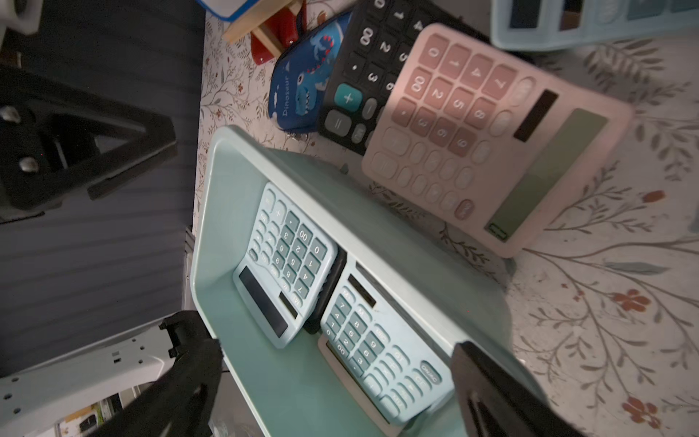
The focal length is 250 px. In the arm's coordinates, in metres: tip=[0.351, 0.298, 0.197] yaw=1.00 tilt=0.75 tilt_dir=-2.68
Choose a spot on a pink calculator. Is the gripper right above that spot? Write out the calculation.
Pink calculator: at (491, 143)
Spot straight below the gripper: (457, 254)
Gap right in the image: about 0.025 m
Gap up in the image: about 0.092 m
Image right, in the arm's axes = (cos(yaw), sin(yaw)) = (cos(1.00), sin(1.00)) = (0.540, 0.841)
Image up, in the arm's axes = (-sin(yaw), cos(yaw)) = (-0.841, 0.540)
Move = gap right * image right + gap up * image up = 0.025 * (0.540, 0.841) + 0.092 * (-0.841, 0.540) = (-0.064, 0.071) m
Goal = tip + move = (0.351, 0.298) + (-0.064, 0.071) = (0.287, 0.369) m
Distance to move = sqrt((-0.064)^2 + 0.071^2) = 0.096 m
Lined up (within 0.02 m)? 0.096 >= 0.02, so no
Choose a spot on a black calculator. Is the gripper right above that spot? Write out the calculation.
Black calculator: at (387, 23)
Spot straight below the gripper: (457, 254)
Gap right in the image: about -0.043 m
Gap up in the image: about 0.177 m
Image right, in the arm's axes = (cos(yaw), sin(yaw)) = (cos(1.00), sin(1.00)) = (0.540, 0.841)
Image up, in the arm's axes = (-sin(yaw), cos(yaw)) = (-0.841, 0.540)
Move = gap right * image right + gap up * image up = -0.043 * (0.540, 0.841) + 0.177 * (-0.841, 0.540) = (-0.172, 0.059) m
Goal = tip + move = (0.351, 0.298) + (-0.172, 0.059) = (0.179, 0.357) m
Distance to move = sqrt((-0.172)^2 + 0.059^2) = 0.182 m
Lined up (within 0.02 m)? 0.182 >= 0.02, so no
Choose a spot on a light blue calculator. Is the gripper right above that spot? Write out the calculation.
Light blue calculator: at (530, 24)
Spot straight below the gripper: (457, 254)
Gap right in the image: about 0.045 m
Gap up in the image: about 0.165 m
Image right, in the arm's axes = (cos(yaw), sin(yaw)) = (cos(1.00), sin(1.00)) = (0.540, 0.841)
Image up, in the arm's axes = (-sin(yaw), cos(yaw)) = (-0.841, 0.540)
Move = gap right * image right + gap up * image up = 0.045 * (0.540, 0.841) + 0.165 * (-0.841, 0.540) = (-0.114, 0.127) m
Goal = tip + move = (0.351, 0.298) + (-0.114, 0.127) = (0.237, 0.425) m
Distance to move = sqrt((-0.114)^2 + 0.127^2) = 0.171 m
Lined up (within 0.02 m)? 0.171 >= 0.02, so no
